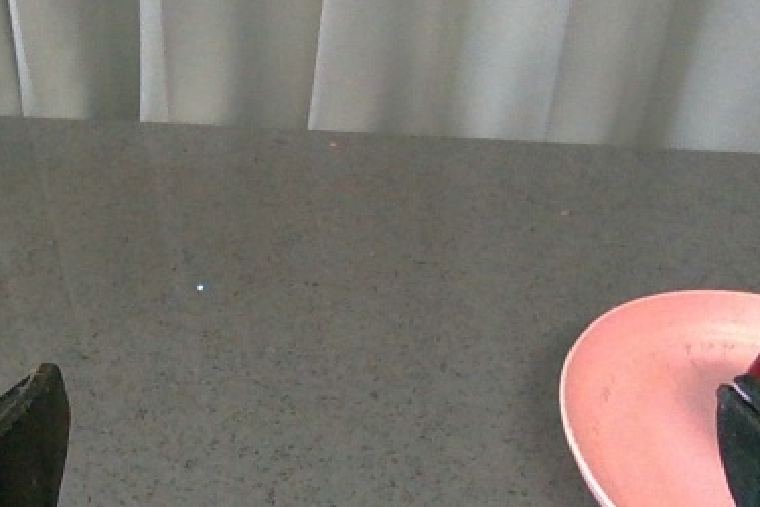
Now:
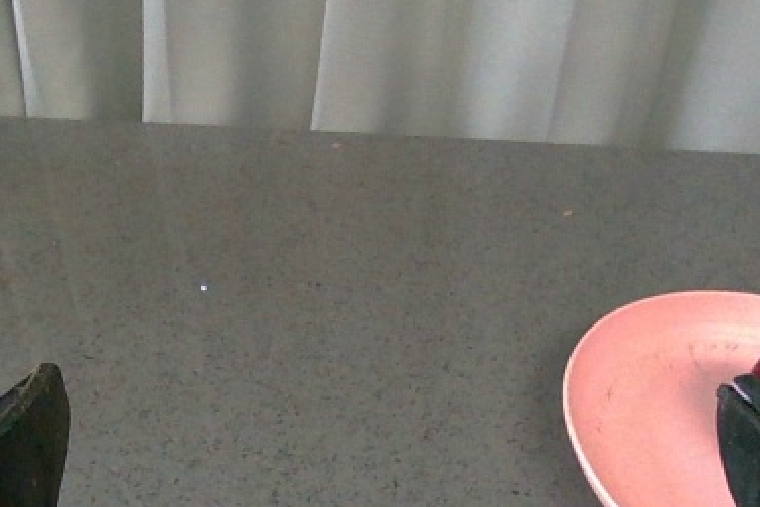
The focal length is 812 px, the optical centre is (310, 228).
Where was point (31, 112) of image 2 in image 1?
[28, 111]
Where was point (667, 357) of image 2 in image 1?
[664, 357]
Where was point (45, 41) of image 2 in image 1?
[42, 40]
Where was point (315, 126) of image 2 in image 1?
[312, 125]
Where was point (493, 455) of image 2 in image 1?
[490, 454]
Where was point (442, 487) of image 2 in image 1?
[439, 487]
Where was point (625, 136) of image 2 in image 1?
[622, 135]
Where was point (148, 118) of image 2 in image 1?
[145, 118]
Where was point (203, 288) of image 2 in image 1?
[200, 288]
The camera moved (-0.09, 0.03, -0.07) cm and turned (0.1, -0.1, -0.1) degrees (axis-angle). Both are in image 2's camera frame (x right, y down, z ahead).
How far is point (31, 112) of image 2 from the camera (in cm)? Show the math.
Match in image 1: (28, 111)
Lens distortion: small
With the camera's turn undone = (28, 111) rotated by (-0.1, 0.1, 0.1) degrees = (30, 112)
Disparity in x = 30 - 31 = -1 px, too small to triangulate
Estimated depth ≈ 75.6 cm
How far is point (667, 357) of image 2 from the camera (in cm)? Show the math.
Match in image 1: (664, 357)
Lens distortion: small
With the camera's turn undone = (664, 357) rotated by (-0.1, 0.1, 0.1) degrees = (666, 359)
Disparity in y = 359 - 357 = 2 px, too small to triangulate
Estimated depth ≈ 46.2 cm
